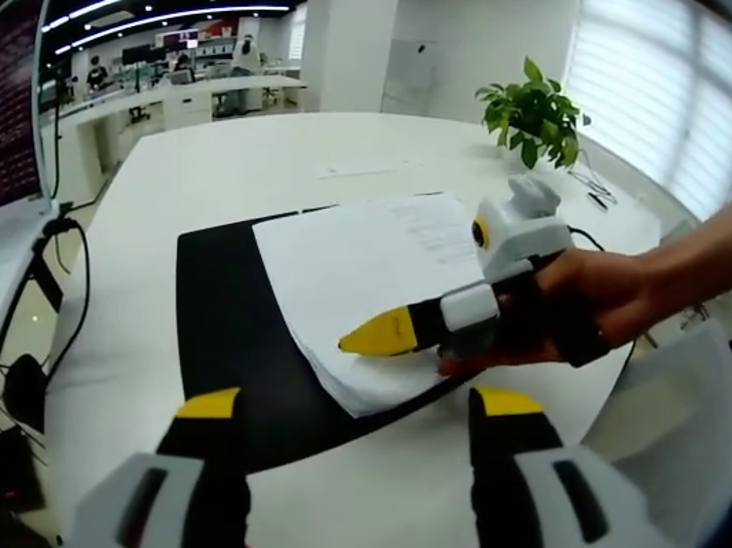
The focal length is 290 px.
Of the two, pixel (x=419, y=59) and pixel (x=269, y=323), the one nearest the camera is pixel (x=269, y=323).
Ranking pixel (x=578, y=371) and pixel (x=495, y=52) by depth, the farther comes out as pixel (x=495, y=52).
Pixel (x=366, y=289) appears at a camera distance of 31.5 centimeters.
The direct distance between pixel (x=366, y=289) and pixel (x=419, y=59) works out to 342.9 centimeters.
